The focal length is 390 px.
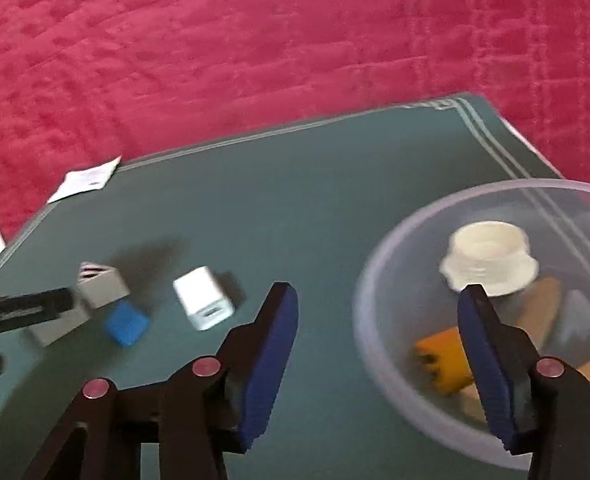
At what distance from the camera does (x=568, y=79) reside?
1.618 ft

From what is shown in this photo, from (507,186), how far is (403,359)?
16.1 cm

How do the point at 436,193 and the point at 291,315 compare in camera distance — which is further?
the point at 436,193

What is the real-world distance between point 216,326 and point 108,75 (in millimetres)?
575

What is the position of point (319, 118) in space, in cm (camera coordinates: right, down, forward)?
(3.6, -19.1, 59.5)

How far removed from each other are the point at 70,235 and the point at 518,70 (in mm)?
730

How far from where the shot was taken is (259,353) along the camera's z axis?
9.0 centimetres

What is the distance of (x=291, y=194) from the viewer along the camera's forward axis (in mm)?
412

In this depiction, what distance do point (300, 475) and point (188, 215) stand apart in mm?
324

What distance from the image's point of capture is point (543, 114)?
53.5 centimetres

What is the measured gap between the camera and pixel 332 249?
318mm

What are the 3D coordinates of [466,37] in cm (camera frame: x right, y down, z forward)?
(25.7, -31.4, 50.1)

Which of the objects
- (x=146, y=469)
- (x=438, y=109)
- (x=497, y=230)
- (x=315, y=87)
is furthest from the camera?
(x=315, y=87)

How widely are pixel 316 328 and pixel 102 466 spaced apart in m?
0.20

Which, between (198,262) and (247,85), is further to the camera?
(247,85)

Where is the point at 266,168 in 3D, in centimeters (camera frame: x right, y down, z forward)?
(-3.7, -8.9, 48.6)

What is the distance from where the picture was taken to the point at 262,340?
94 mm

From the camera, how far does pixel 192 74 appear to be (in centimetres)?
60.2

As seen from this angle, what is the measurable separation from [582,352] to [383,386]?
11.6 centimetres

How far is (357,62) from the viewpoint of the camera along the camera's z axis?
555 millimetres

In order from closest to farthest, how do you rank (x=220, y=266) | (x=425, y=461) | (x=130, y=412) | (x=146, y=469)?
(x=130, y=412), (x=425, y=461), (x=146, y=469), (x=220, y=266)

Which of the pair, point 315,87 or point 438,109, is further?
point 315,87

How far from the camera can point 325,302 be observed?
27.1cm
